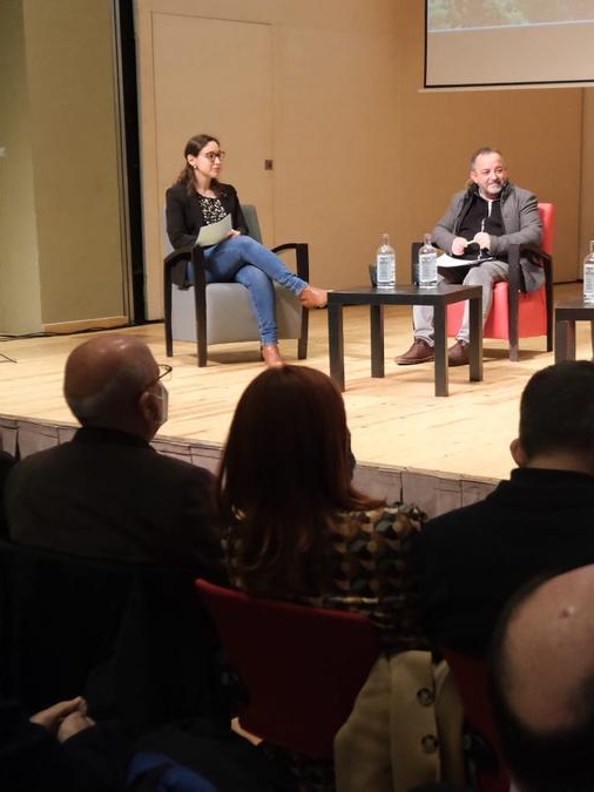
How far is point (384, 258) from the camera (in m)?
6.027
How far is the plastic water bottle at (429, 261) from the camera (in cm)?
622.7
